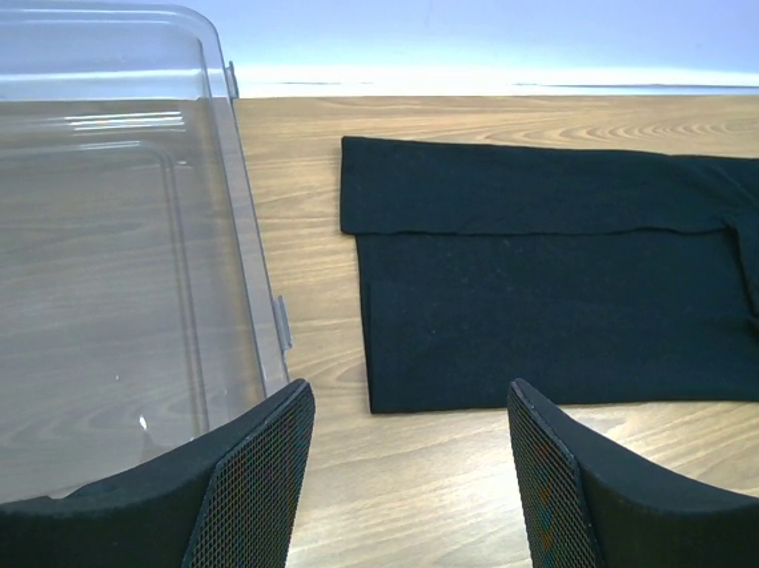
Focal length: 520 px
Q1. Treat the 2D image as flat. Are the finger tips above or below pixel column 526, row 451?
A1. Above

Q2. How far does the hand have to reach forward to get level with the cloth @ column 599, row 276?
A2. 267 mm

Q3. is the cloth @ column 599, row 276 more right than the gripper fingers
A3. Yes

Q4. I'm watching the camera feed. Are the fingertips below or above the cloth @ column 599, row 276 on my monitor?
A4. Below

